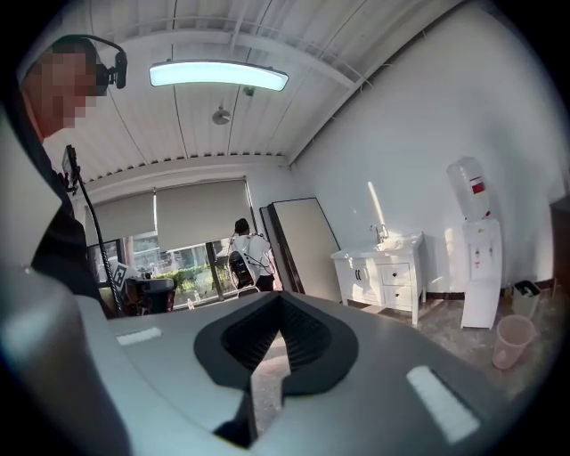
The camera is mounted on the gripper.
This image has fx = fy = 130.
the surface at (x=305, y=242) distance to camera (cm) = 205
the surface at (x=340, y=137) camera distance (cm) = 175
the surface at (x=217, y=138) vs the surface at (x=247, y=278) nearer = surface at (x=247, y=278)
